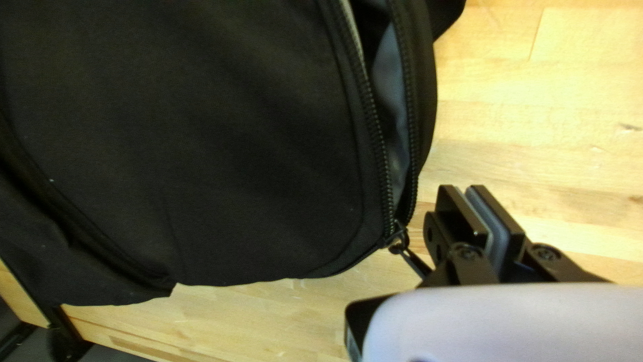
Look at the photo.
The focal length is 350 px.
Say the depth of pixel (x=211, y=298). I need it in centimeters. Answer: I'd say 45.8 cm.
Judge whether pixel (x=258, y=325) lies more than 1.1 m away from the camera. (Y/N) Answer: N
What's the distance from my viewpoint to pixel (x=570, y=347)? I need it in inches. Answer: Approximately 2.7 in.
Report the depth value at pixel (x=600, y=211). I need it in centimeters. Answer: 24.7 cm.
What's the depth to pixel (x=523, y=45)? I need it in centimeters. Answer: The camera is 20.7 cm from pixel (x=523, y=45).
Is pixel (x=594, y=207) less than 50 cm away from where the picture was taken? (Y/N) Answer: Y
